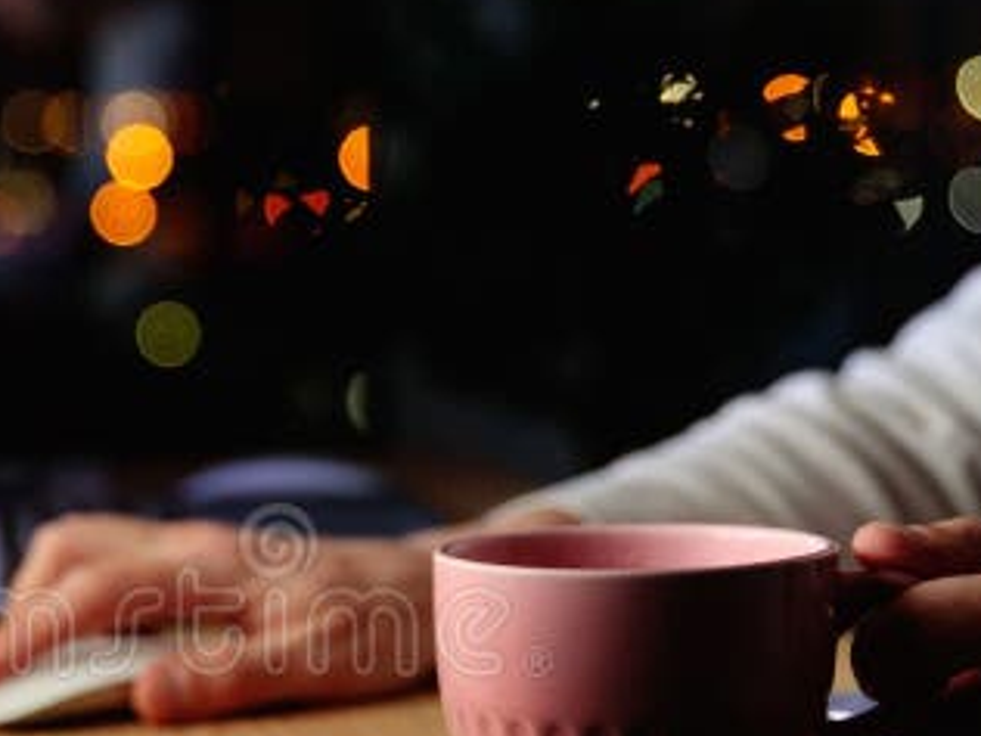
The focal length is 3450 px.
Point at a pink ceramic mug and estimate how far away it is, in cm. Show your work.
Pixel: (644, 681)
Edges: (439, 684), (877, 712)
Apparent span = √((877 - 439)² + (712 - 684)²) = 439 px
Actual span ≈ 10.3 cm
Depth = focal length · actual span / apparent span = 3450 · 10.3 / 439 = 80.9 cm
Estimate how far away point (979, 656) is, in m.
0.832
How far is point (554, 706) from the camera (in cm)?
80.7
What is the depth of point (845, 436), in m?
1.158
